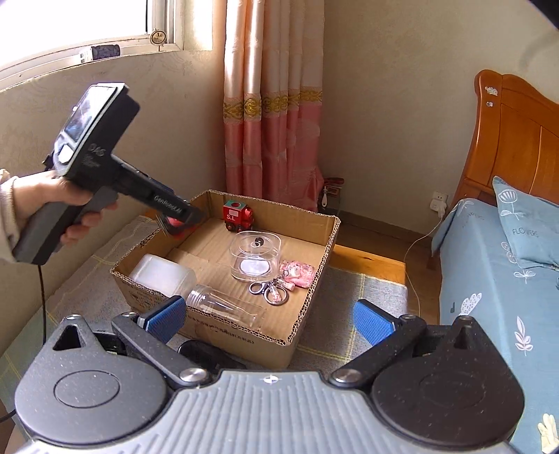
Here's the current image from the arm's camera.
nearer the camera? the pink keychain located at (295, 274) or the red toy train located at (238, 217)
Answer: The pink keychain
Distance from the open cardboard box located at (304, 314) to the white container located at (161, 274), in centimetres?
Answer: 19.6 centimetres
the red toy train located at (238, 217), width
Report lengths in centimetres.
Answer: 5.6 centimetres
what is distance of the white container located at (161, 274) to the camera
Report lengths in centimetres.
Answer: 32.6 centimetres
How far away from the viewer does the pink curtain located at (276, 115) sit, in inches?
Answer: 27.9 inches
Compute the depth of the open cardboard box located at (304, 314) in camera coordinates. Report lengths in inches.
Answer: 10.4 inches
